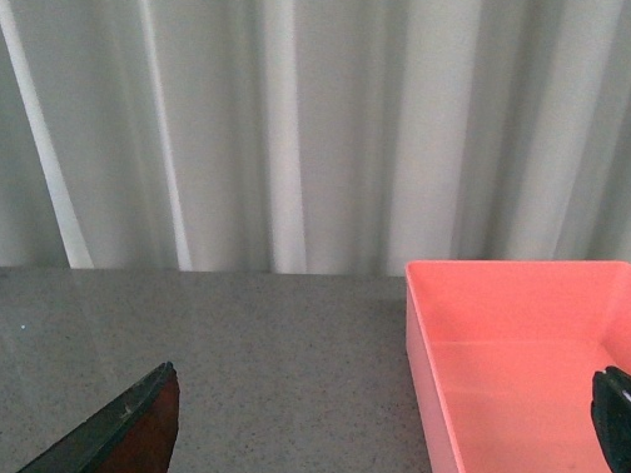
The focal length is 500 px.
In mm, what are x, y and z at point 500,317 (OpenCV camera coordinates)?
(209, 92, 552)

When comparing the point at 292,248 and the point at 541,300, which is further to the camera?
the point at 292,248

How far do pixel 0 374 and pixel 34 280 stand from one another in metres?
0.204

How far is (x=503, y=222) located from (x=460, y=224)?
66mm

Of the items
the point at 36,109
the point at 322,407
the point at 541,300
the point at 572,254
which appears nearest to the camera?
the point at 322,407

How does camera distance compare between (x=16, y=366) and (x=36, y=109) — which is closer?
(x=16, y=366)

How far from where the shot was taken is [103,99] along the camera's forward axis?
0.649 m

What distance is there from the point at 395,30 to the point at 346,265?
31.8 centimetres

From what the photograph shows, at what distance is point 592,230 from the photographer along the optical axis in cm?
69.3

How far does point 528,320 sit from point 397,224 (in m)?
0.217

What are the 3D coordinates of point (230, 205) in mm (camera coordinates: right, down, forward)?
(-117, -42, 706)

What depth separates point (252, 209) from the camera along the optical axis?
2.365ft

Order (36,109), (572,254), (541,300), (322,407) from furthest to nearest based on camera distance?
(572,254) > (36,109) > (541,300) > (322,407)

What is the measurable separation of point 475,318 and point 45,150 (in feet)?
1.860

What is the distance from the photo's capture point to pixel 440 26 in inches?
21.89

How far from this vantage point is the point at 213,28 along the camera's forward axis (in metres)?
0.596

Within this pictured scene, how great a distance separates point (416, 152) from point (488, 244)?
19.6 centimetres

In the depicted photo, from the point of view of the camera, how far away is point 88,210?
27.42 inches

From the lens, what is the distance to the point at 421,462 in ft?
1.362

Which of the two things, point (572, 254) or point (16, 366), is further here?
point (572, 254)

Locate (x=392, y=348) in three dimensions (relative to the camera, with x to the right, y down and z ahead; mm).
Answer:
(88, 128, 559)

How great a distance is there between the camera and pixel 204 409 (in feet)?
1.584

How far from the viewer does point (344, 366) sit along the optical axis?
0.535 meters
